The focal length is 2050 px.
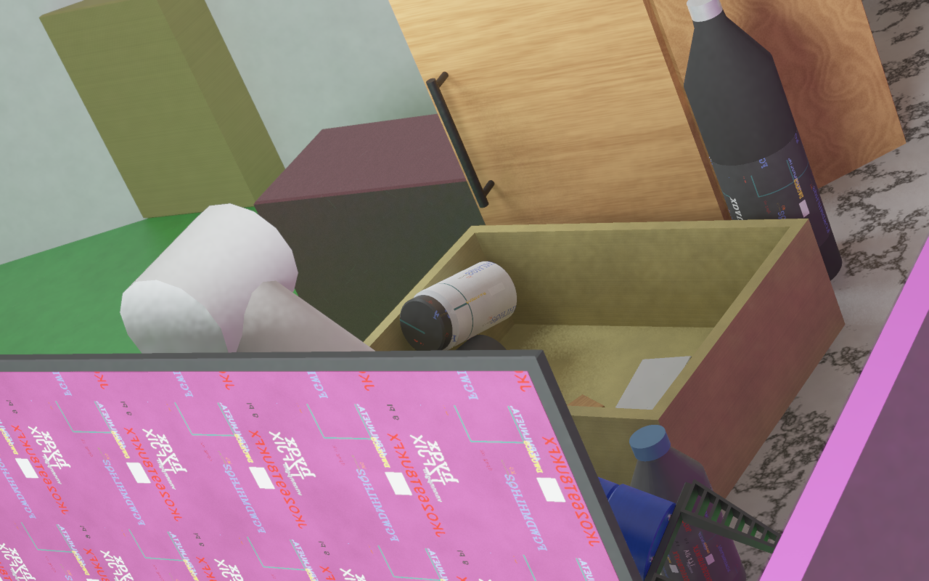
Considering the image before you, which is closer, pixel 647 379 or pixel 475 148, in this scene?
pixel 647 379

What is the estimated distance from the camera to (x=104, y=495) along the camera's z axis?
54.53 inches

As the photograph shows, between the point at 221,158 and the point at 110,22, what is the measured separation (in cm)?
41.9

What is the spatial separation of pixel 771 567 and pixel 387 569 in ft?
1.304

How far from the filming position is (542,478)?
1147mm

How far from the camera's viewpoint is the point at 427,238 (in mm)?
3570

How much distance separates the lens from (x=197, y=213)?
515.4 centimetres

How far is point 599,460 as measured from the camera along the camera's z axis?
177.0 centimetres

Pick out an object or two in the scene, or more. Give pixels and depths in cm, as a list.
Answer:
- jar (458, 308): 200.2 cm

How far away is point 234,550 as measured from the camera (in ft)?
4.414

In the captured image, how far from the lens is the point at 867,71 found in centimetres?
214.9

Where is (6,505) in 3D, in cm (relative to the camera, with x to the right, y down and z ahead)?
(-32.5, 15.2, 145.7)

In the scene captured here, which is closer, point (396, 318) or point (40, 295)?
point (396, 318)

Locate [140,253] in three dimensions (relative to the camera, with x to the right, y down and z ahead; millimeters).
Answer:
(-801, -92, 5078)

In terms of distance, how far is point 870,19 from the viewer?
2.489 meters

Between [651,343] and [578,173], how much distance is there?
0.249 meters

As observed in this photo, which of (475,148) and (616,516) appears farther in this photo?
(475,148)

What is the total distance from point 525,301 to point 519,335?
3.8 centimetres
